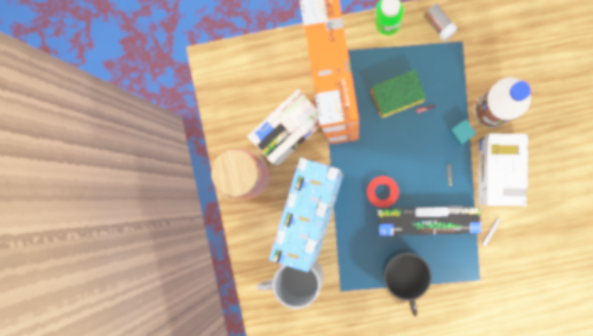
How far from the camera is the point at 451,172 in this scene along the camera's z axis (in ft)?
3.434

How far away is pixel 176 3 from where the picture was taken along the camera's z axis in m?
1.827

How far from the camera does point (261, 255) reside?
108.5 cm

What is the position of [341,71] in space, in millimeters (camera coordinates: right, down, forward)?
(63, -131, 802)

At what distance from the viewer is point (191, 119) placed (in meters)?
1.804

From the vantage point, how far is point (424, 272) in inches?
41.09

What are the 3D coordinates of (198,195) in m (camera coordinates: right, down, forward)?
(-0.289, 0.087, 1.789)

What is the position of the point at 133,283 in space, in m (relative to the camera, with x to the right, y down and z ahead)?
(-0.321, 0.233, 1.182)

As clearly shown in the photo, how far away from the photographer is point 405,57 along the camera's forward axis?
1075 mm

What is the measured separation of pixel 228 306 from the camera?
1762 millimetres

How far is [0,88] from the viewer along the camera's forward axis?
89.9cm

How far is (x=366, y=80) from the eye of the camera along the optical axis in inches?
42.54

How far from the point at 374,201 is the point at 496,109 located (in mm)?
274
